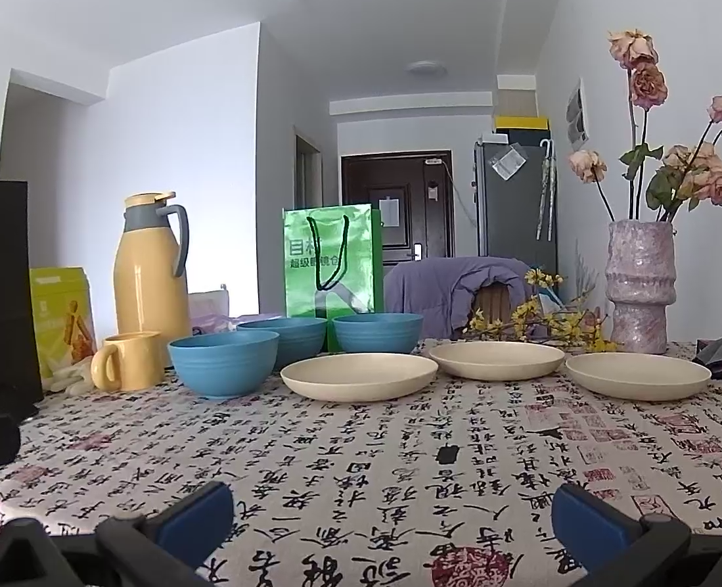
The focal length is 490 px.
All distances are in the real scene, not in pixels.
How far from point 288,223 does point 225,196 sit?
2491 mm

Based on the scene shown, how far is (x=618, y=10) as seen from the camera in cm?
154.2

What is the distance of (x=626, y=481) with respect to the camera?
0.961 feet

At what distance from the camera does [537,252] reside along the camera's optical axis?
332.8 centimetres

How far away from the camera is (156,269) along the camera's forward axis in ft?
2.634

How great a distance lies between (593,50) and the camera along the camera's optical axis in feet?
6.539

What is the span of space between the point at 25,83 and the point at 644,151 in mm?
3793

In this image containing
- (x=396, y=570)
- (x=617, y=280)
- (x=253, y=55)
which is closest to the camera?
(x=396, y=570)

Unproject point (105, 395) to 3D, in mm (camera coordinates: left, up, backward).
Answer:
(378, -135, -637)

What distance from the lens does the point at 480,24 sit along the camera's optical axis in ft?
10.378

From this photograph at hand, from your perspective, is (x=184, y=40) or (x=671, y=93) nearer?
(x=671, y=93)

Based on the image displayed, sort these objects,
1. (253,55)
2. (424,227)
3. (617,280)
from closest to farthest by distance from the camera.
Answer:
1. (617,280)
2. (253,55)
3. (424,227)

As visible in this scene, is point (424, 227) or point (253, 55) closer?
point (253, 55)

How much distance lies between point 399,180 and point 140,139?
2.870 meters

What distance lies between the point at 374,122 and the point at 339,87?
31.22 inches

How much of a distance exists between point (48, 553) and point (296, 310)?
0.865 meters

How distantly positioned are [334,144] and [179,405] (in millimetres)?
4992

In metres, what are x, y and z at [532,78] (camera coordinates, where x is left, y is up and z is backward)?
(-1.440, 1.936, -3.811)

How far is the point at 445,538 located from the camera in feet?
0.810

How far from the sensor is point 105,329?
346.9 centimetres

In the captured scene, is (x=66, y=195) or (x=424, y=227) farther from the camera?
(x=424, y=227)

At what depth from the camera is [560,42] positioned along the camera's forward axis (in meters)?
2.653

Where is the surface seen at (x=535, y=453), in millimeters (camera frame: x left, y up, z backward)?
(-141, -127, -361)
